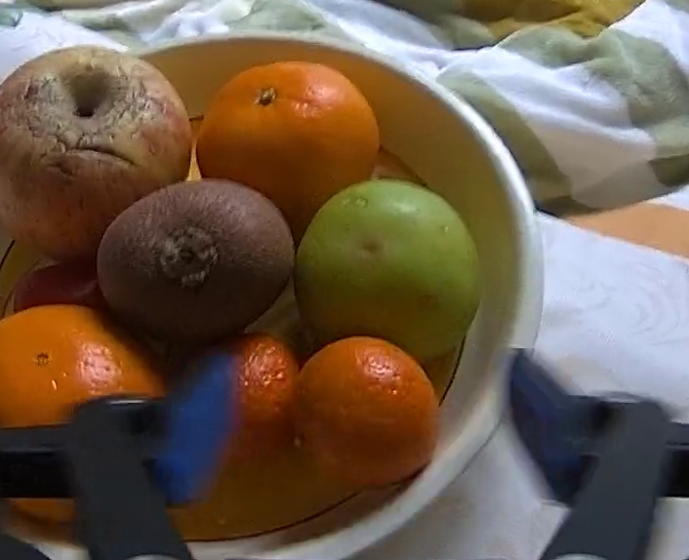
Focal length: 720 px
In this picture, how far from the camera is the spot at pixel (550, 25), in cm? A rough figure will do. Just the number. 52
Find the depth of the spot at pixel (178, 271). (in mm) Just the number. 170
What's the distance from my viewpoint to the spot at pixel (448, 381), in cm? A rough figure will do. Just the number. 20
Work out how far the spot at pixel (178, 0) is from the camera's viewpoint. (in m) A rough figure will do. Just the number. 0.62
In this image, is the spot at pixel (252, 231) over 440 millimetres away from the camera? no
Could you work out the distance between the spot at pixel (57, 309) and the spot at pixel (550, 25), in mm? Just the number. 461
